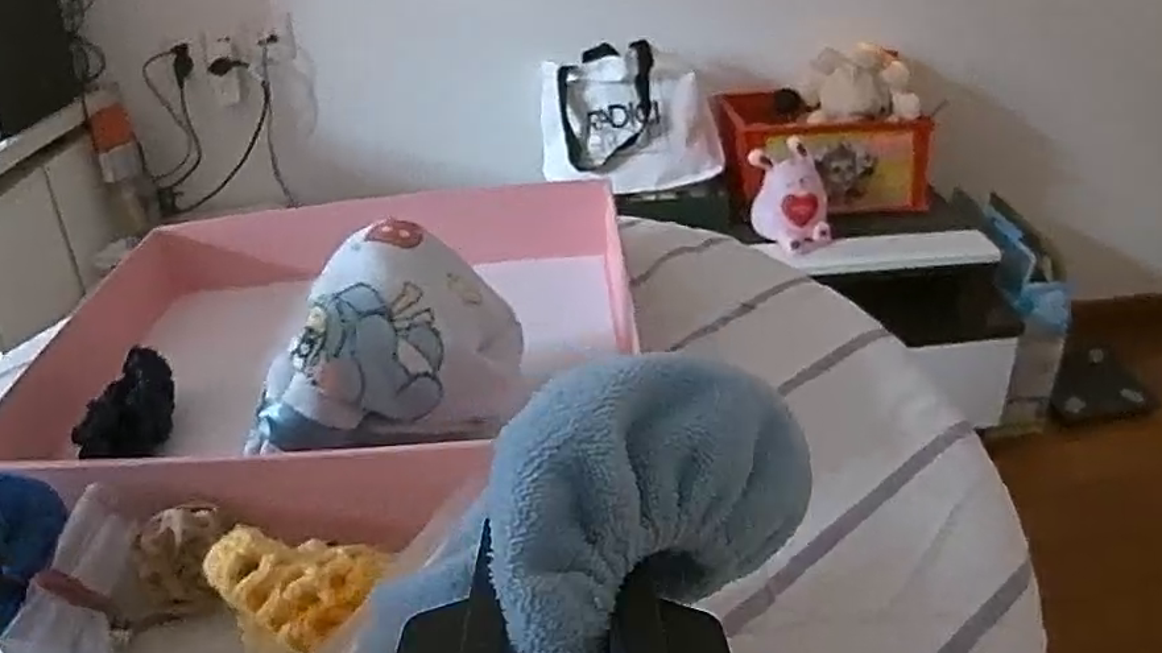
**Question:** Please check if the white bag located at 633,123's width goes beyond 23 cm. Yes or no?
**Answer:** yes

**Question:** Kindly provide the distance between the white bag located at 633,123 and the pink box located at 209,296. In centimetres, please. No need to be exact.
**Answer:** approximately 96 cm

